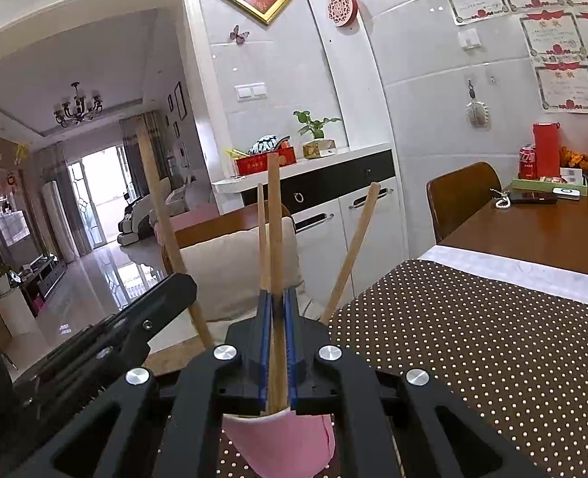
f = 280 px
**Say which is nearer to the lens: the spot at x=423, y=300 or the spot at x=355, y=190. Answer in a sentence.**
The spot at x=423, y=300 is closer to the camera.

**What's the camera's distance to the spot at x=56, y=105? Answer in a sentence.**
The depth is 2.3 meters.

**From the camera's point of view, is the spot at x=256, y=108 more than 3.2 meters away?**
nope

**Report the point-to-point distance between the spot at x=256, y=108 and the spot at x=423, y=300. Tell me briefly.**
About 1.2 meters apart.

